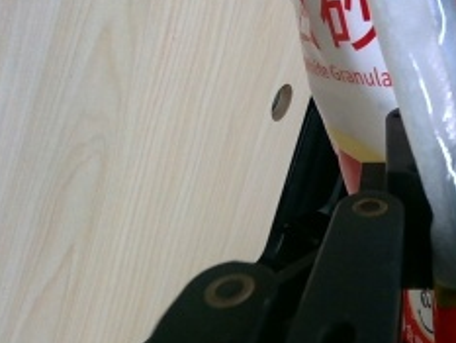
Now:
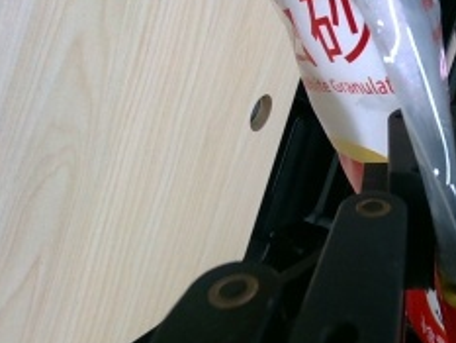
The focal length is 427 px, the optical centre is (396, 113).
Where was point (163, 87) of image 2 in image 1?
[188, 75]
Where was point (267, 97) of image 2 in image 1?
[287, 86]
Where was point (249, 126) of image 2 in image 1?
[270, 115]
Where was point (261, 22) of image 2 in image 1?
[282, 10]
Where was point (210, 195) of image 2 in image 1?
[233, 184]
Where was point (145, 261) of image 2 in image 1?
[172, 251]
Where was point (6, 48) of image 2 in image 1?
[39, 34]
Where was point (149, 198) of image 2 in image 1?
[176, 188]
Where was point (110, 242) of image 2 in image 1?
[139, 231]
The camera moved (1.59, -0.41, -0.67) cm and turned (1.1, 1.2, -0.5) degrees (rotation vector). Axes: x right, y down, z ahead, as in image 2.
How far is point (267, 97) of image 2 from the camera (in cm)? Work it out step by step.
Match in image 1: (287, 86)
Lens distortion: small
With the camera's turn undone = (287, 86) rotated by (-1.1, -1.2, 0.5) degrees = (278, 93)
Shift in x = 278 − 267 = 11 px
Pixels from centre = 278 − 396 = -118 px
Depth = (focal length × move right − pixels from centre × move ahead) / shift = (427 × 1.59 − (-118) × (-0.67)) / 11 = (678.93 − 79.06) / 11 = 599.87 / 11 = 54.5 cm
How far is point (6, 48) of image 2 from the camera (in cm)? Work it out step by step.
Match in image 1: (39, 34)
Lens distortion: small
With the camera's turn undone = (39, 34) rotated by (-1.1, -1.2, 0.5) degrees = (25, 38)
Shift in x = 25 − 6 = 19 px
Pixels from centre = 25 − 396 = -371 px
Depth = (focal length × move right − pixels from centre × move ahead) / shift = (427 × 1.59 − (-371) × (-0.67)) / 19 = (678.93 − 248.57) / 19 = 430.36 / 19 = 22.7 cm
